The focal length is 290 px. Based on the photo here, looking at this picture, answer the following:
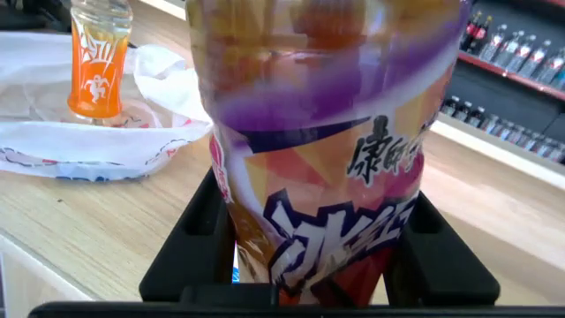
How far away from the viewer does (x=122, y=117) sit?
45.8 cm

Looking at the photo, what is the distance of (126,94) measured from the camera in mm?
449

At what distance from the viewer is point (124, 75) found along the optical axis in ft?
1.42

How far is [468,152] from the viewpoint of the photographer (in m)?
0.55

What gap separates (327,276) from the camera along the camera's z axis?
82 millimetres

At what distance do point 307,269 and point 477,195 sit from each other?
62.6 cm

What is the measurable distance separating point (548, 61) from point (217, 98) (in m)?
2.14

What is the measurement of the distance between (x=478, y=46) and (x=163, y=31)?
5.792 ft

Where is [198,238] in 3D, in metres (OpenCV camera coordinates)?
(-0.023, 0.022, 0.080)

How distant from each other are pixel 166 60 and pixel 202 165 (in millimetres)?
164

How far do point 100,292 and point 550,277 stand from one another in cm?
71.4

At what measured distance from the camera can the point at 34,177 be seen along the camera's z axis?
31.2cm

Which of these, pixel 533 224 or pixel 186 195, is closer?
pixel 186 195

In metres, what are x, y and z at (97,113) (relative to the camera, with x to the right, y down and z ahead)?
(-0.269, -0.068, 0.425)

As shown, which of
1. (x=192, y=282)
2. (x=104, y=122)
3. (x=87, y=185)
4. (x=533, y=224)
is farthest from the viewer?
(x=533, y=224)

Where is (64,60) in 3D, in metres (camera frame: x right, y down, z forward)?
(-0.336, -0.154, 0.449)

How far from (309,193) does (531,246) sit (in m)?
0.72

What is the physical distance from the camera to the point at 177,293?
6.5 cm

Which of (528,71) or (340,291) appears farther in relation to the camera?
(528,71)

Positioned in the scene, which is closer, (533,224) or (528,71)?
(533,224)

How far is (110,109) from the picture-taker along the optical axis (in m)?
0.43

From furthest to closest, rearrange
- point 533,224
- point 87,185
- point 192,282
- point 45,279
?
point 533,224 > point 87,185 > point 45,279 > point 192,282

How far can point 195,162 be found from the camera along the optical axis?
0.45 m
